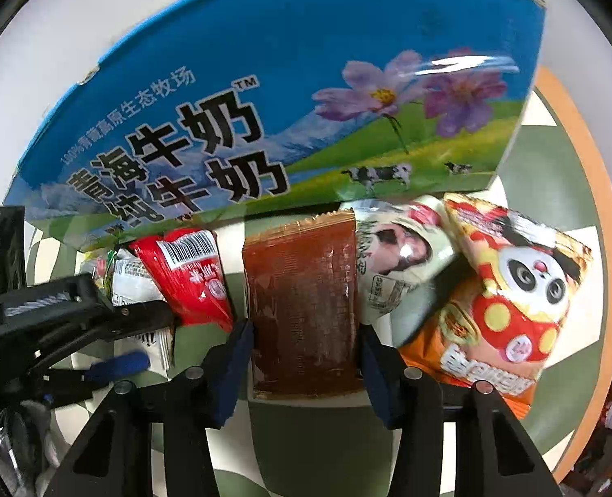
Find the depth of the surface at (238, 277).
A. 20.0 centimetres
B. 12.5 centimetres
A. 20.0 centimetres
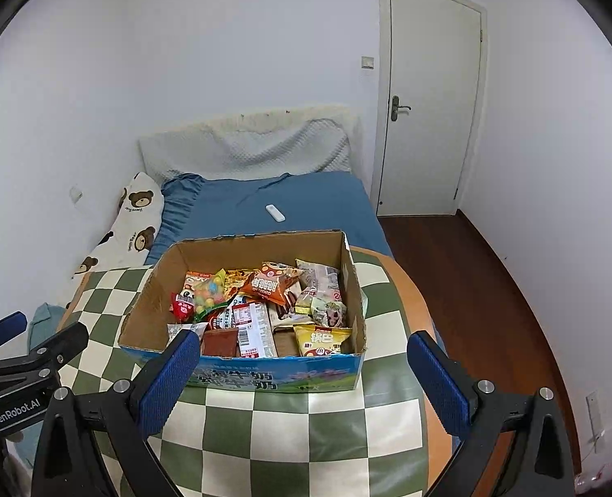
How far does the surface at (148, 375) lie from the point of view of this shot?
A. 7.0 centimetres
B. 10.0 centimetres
A. 7.0 centimetres
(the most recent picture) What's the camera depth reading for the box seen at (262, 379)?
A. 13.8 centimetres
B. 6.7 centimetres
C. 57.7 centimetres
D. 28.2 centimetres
D. 28.2 centimetres
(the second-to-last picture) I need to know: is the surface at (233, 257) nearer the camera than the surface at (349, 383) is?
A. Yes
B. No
B. No
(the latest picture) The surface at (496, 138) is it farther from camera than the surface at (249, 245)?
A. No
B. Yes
B. Yes
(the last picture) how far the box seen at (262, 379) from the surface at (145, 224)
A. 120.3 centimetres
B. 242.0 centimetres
A. 120.3 centimetres
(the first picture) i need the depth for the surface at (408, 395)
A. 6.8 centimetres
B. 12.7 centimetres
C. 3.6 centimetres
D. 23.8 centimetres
A. 6.8 centimetres
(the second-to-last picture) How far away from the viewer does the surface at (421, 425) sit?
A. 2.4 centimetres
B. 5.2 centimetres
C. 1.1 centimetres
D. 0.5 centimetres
B. 5.2 centimetres
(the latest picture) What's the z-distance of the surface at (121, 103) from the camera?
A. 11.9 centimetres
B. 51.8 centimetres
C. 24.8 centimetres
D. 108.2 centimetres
D. 108.2 centimetres
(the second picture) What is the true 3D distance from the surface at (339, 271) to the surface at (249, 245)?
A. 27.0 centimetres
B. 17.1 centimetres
B. 17.1 centimetres
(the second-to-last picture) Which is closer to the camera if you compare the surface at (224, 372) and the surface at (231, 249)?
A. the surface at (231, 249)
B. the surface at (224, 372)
B. the surface at (224, 372)
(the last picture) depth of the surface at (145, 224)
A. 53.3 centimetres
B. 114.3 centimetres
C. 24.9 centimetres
B. 114.3 centimetres
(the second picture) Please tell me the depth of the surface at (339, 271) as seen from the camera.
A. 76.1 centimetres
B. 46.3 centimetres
B. 46.3 centimetres
